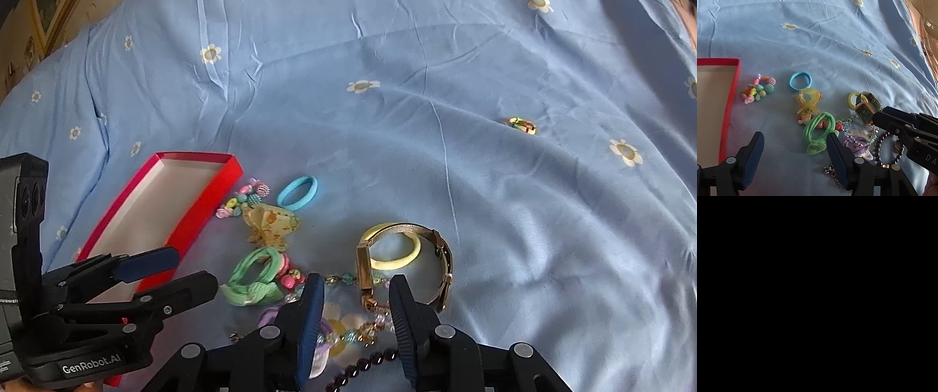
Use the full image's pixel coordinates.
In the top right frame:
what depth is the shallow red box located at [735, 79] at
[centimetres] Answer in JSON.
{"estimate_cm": 15.6}

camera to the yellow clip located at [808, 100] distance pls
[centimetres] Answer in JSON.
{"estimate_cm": 16.4}

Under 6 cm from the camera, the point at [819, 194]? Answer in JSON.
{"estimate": false}

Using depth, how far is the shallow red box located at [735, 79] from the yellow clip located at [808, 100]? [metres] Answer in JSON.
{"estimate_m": 0.104}

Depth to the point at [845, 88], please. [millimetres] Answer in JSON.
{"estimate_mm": 223}

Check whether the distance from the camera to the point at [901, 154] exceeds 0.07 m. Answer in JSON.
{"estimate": true}

